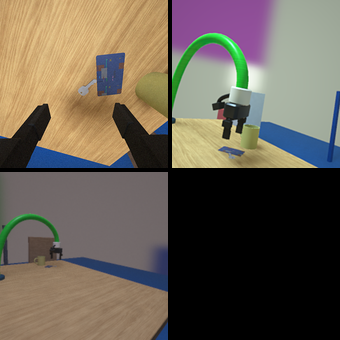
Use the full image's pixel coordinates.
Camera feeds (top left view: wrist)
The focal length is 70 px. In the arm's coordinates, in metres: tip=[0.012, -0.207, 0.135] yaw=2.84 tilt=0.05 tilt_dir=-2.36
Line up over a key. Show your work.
Key: pixel (85, 87)
Going straight down, the gripper lands at: (81, 87)
Offset right in the picture ≈ 0.010 m
Offset up in the picture ≈ -0.001 m
Picture right, in the arm's axes = (cos(yaw), sin(yaw)) = (cos(2.84), sin(2.84)) = (-0.955, 0.297)
Picture up, in the arm's axes = (-sin(yaw), cos(yaw)) = (-0.297, -0.955)
Move = offset right × picture right + offset up × picture up = 0.010 × (-0.955, 0.297) + (-0.001) × (-0.297, -0.955) = (-0.009, 0.004) m
New position = tip + move = (0.012, -0.207) + (-0.009, 0.004) = (0.003, -0.203) m
Length of the move = √((-0.009)² + 0.004²) = 0.010 m
Lined up before the move (within 0.02 m)? 0.010 < 0.02, so yes
